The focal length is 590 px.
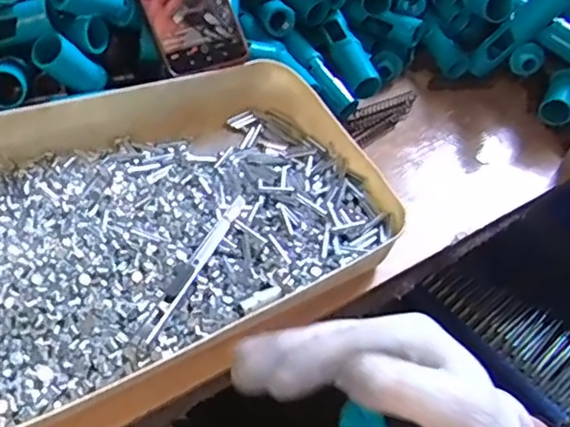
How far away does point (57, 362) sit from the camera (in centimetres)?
33.8

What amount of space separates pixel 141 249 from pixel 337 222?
0.149 metres

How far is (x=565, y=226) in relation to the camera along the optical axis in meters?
0.788

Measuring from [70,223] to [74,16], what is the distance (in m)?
0.171

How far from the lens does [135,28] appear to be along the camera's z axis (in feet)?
1.684

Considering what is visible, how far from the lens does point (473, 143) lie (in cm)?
59.9

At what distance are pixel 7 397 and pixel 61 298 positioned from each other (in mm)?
64

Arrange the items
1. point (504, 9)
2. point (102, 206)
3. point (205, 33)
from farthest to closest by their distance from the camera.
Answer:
point (504, 9) > point (205, 33) > point (102, 206)

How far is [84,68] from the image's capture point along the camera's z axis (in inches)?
18.52

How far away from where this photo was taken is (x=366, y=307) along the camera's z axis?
1.523ft

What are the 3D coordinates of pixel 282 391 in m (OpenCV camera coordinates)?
(-0.001, 0.084, 0.278)

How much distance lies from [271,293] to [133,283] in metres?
0.091

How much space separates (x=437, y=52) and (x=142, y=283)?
424mm

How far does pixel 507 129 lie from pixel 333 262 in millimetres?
295

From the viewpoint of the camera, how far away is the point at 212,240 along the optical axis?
1.350 feet

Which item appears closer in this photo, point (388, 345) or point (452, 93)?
point (388, 345)

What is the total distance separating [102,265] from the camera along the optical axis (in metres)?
0.386

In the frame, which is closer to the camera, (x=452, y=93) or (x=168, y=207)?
(x=168, y=207)

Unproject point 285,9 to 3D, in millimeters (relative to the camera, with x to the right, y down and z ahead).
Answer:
(0, -193, 559)

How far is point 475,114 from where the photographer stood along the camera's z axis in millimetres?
622

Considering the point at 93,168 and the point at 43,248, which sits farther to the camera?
the point at 93,168

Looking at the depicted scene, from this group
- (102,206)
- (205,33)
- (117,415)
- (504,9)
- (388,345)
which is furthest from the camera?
(504,9)

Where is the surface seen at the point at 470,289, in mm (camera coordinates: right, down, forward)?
(240, 98, 768)
